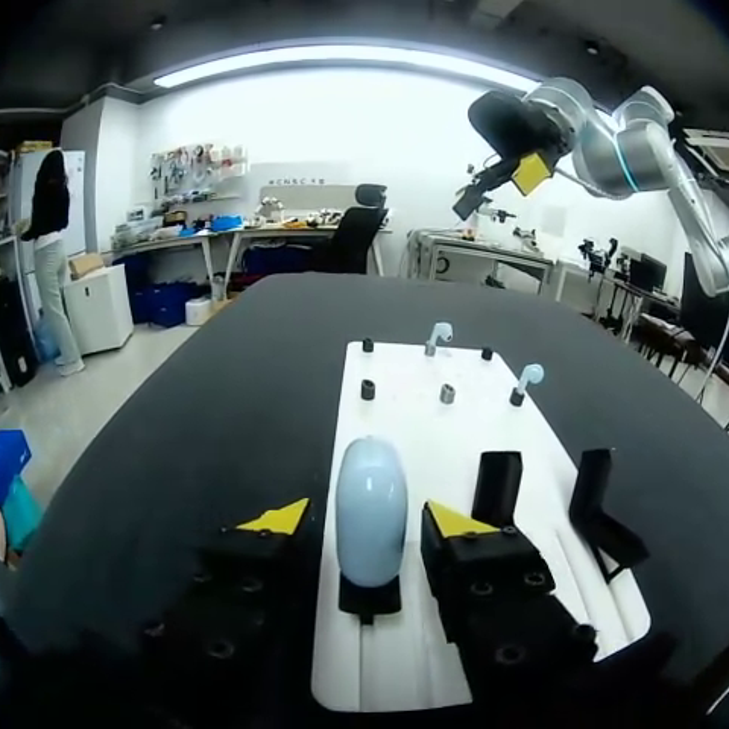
Q: At what distance from the camera does the case appear? I need it in metres.
A: 0.091m
Q: Not the length, the width: how wide is the case? I need it in metres.
A: 0.022m
